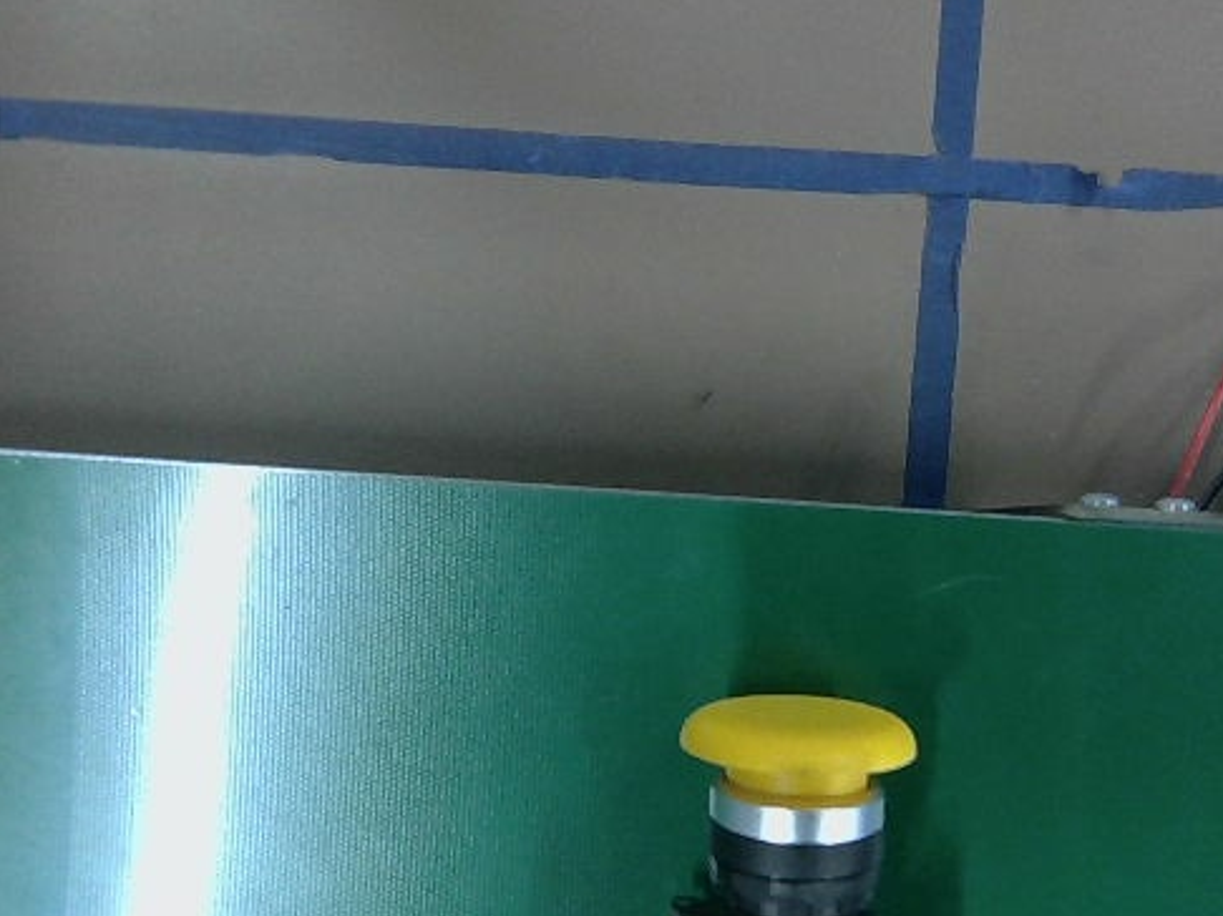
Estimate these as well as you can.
length the yellow button please
In cm, please. 3.9 centimeters or so.
Please tell me the depth of the yellow button as seen from the camera. In cm, please. 19.4 centimeters, roughly.
